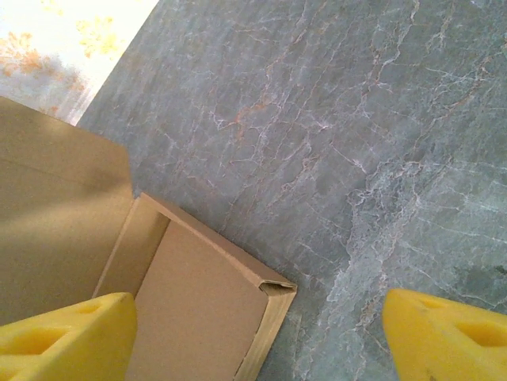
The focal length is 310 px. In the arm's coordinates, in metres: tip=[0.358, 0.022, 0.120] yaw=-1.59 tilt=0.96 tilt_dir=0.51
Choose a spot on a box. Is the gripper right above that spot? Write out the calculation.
Box: at (80, 241)
Spot straight below the gripper: (366, 299)
Offset right in the picture ≈ -0.171 m
Offset up in the picture ≈ 0.039 m
Picture right, in the arm's axes = (cos(yaw), sin(yaw)) = (cos(-1.59), sin(-1.59)) = (-0.019, -1.000)
Picture up, in the arm's axes = (-sin(yaw), cos(yaw)) = (1.000, -0.019)
Move = offset right × picture right + offset up × picture up = -0.171 × (-0.019, -1.000) + 0.039 × (1.000, -0.019) = (0.042, 0.170) m
Goal = tip + move = (0.358, 0.022) + (0.042, 0.170) = (0.400, 0.192) m
Distance to move = √(0.042² + 0.170²) = 0.175 m
Lined up (within 0.02 m)? 0.175 ≥ 0.02, so no
